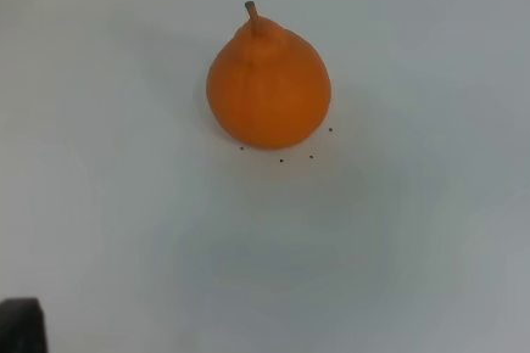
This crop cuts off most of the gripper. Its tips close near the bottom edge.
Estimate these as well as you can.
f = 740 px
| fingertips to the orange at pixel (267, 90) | 13.5 inches |
